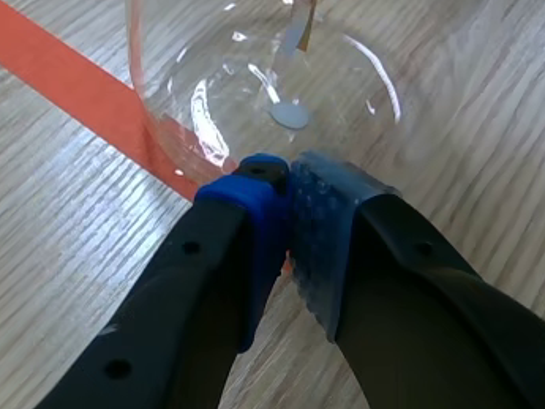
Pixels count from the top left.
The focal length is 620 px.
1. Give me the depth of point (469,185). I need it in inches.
That's 7.6 inches.
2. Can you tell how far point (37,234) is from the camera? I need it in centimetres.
Depth: 16.9 centimetres.
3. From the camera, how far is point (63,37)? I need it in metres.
Point (63,37) sits about 0.203 metres away.
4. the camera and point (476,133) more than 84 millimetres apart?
yes
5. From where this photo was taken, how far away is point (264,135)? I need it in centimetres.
Point (264,135) sits about 18.4 centimetres away.
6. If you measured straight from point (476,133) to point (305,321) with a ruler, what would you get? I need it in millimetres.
My estimate is 86 millimetres.
